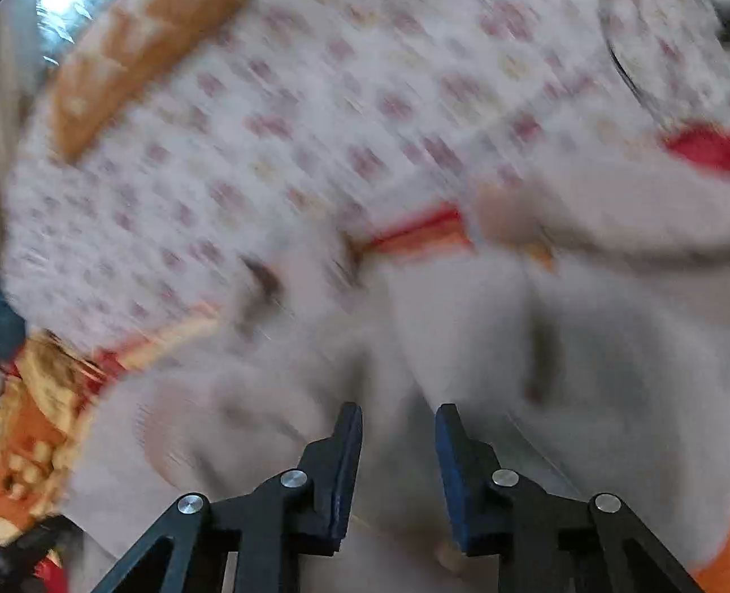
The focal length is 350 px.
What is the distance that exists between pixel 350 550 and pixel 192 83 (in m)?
0.448

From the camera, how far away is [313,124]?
0.289 meters

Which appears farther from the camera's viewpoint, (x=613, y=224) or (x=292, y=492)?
(x=613, y=224)

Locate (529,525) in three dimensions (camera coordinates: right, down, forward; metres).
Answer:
(0.035, 0.049, 0.056)

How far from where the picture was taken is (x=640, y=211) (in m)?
0.125

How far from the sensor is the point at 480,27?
0.775 ft

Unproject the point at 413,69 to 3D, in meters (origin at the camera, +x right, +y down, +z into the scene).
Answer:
(0.039, -0.203, 0.259)

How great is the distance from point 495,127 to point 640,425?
25.1 cm

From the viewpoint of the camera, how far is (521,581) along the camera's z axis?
4.2 cm

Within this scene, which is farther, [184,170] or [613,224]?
[184,170]

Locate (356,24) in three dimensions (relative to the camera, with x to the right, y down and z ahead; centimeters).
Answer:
(-1.6, -27.9, 27.5)

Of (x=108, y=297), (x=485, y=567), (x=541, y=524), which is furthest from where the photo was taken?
(x=108, y=297)

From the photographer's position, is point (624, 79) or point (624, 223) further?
point (624, 79)

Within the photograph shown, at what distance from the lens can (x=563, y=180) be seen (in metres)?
0.155

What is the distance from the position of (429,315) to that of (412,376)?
0.106ft

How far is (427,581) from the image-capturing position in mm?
83

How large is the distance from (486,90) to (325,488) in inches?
11.85

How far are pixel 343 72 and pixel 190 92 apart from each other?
191 mm

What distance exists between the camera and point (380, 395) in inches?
5.82

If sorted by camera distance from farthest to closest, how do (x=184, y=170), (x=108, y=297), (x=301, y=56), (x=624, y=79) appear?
1. (x=108, y=297)
2. (x=184, y=170)
3. (x=301, y=56)
4. (x=624, y=79)

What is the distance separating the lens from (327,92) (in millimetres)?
284

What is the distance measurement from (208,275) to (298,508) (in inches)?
12.81

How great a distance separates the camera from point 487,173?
26.7cm
